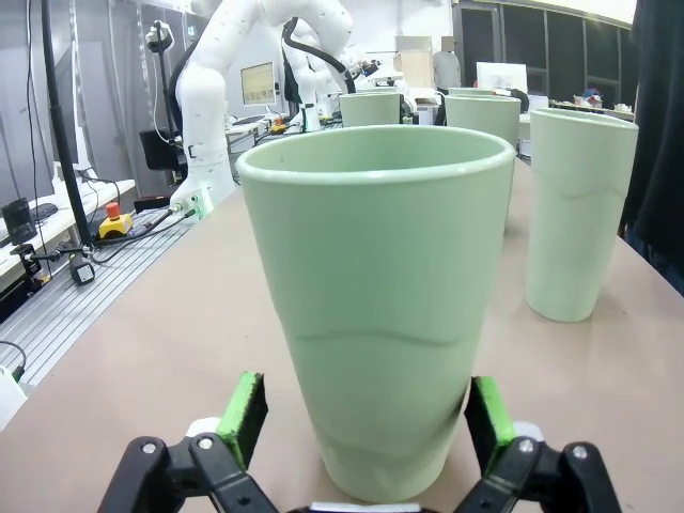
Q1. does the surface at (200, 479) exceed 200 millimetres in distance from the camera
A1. Nope

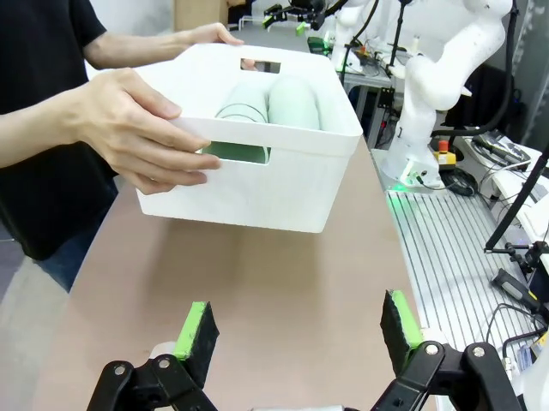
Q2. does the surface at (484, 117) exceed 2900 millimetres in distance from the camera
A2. Nope

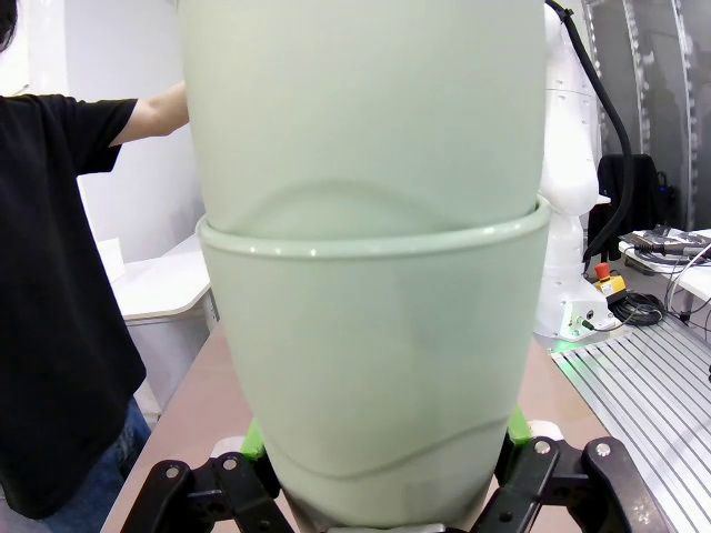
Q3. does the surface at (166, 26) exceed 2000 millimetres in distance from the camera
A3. Yep

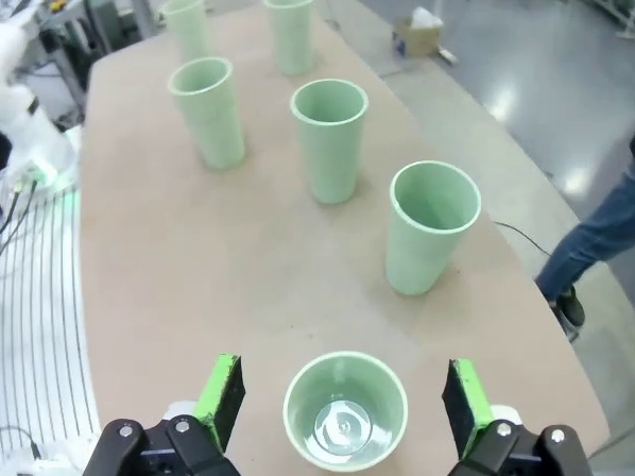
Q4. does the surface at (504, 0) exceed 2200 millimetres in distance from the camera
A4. Yep

